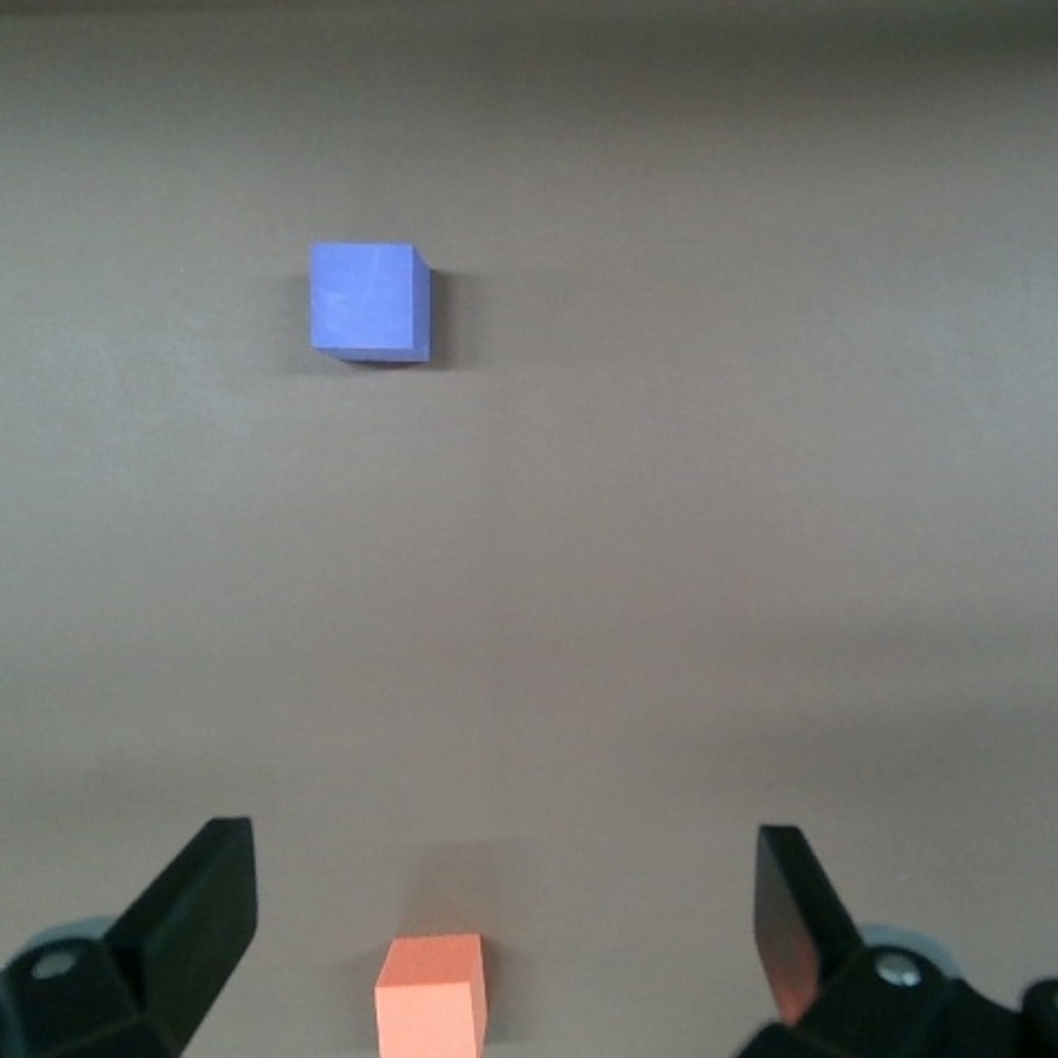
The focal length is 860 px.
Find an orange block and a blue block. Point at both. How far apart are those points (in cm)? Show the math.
Orange block: at (428, 992), depth ≈ 52.5 cm
Blue block: at (371, 287), depth ≈ 48.7 cm
Offset across the image ≈ 42.7 cm
Depth offset = 52.5 - 48.7 = 3.8 cm
Straight-line distance = √(offset across the image² + depth offset²) = √(42.7² + 3.8²) = 42.9 cm
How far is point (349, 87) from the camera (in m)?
0.54
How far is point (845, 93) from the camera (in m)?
0.54
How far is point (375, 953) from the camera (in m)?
0.58
